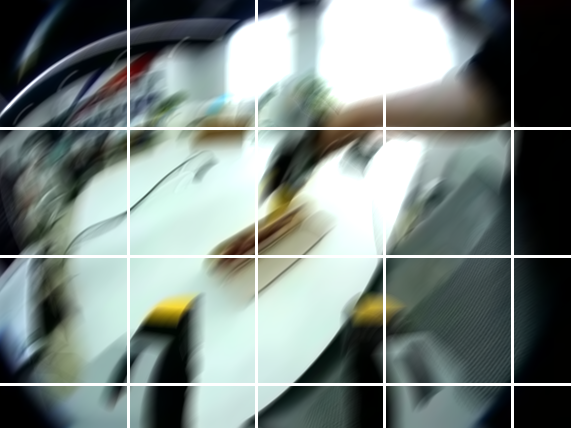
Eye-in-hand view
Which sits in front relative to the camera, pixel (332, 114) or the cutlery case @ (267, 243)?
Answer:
Pixel (332, 114)
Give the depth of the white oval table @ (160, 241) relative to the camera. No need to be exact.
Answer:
14in
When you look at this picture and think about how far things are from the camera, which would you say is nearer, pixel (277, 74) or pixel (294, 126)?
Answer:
Pixel (294, 126)
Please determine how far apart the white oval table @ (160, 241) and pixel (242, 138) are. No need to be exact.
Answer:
30in
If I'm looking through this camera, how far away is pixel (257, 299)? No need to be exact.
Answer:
11in
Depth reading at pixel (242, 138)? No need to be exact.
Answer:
38in
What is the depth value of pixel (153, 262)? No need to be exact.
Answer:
12in
